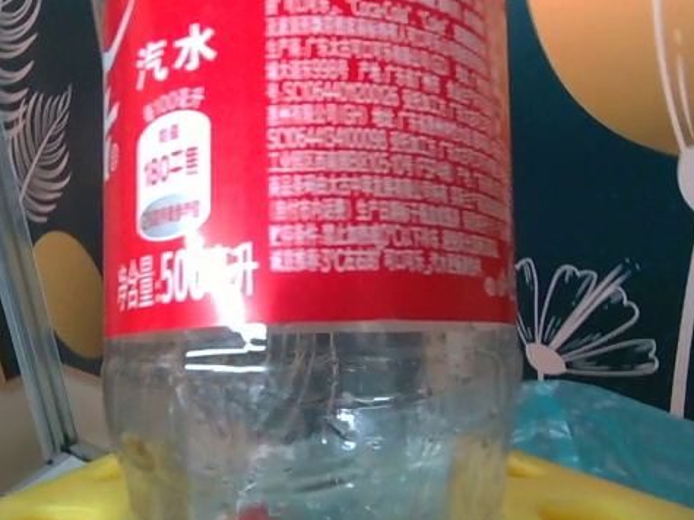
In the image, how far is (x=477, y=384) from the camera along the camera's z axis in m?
0.07

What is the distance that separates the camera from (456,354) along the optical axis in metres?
0.07

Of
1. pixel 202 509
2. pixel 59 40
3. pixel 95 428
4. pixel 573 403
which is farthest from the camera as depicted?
pixel 95 428

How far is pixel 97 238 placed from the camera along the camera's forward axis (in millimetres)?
663

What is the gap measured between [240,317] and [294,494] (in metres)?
0.02

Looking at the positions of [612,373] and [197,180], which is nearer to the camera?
[197,180]

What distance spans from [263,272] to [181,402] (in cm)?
1.8

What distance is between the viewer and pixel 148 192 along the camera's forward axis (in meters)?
0.07

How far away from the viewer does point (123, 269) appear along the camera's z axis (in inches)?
2.87

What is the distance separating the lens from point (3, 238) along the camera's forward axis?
2.387 feet

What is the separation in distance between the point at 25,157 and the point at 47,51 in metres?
0.15

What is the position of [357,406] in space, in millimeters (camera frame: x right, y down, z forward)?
(1, 17, 66)

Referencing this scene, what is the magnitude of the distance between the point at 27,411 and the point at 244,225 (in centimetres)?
89.2

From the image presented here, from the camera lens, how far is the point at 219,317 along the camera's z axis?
2.59 inches

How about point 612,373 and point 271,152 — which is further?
point 612,373

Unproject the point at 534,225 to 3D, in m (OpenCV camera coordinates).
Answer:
(0.126, -0.023, 0.402)

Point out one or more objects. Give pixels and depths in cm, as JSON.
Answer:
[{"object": "red label", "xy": [304, 126], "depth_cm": 6.9}]

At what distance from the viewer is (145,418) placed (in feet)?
0.22
